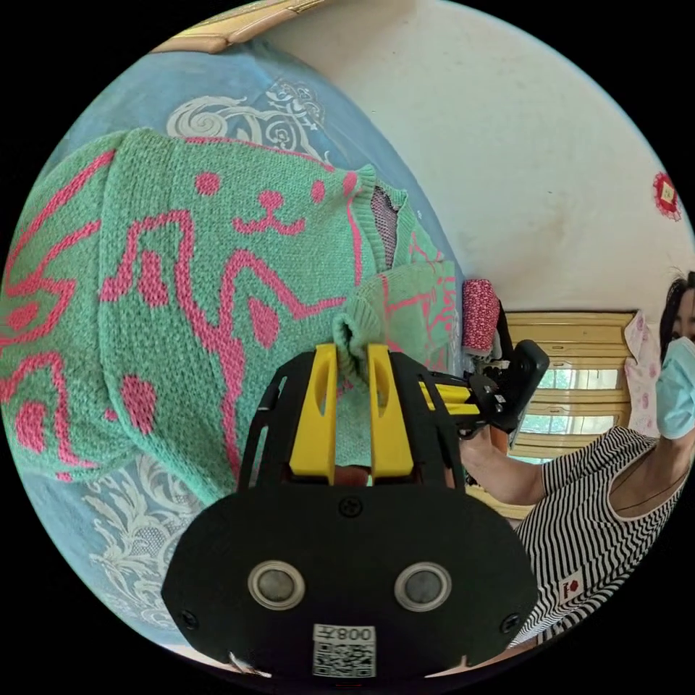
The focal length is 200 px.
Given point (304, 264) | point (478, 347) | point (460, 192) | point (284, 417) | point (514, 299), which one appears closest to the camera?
point (284, 417)

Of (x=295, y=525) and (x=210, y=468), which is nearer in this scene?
(x=295, y=525)

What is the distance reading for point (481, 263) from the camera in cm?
79.8

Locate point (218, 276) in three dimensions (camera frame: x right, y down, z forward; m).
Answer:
(-0.077, -0.044, 0.101)

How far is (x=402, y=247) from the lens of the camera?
300mm

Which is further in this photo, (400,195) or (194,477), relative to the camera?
(400,195)

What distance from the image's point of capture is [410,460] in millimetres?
63

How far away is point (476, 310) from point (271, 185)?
87.6 centimetres

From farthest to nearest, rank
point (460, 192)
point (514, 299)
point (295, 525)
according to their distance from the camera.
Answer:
1. point (514, 299)
2. point (460, 192)
3. point (295, 525)

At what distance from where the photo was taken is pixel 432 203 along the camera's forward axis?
19.68 inches

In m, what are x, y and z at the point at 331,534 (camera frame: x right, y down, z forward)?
(-0.005, 0.047, 0.040)

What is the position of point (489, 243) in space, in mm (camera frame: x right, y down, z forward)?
(570, -440, 641)

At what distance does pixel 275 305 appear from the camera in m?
0.136

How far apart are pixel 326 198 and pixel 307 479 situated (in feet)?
0.697

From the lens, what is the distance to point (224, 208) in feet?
0.315

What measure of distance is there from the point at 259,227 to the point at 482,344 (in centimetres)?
90.3

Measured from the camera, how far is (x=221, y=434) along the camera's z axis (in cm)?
9.9

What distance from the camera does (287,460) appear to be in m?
0.063

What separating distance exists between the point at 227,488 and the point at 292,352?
0.103 m

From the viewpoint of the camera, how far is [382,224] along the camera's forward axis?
0.261 metres

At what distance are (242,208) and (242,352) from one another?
0.098 metres

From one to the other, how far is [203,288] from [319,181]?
0.142 m

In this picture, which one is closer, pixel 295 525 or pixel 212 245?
pixel 295 525
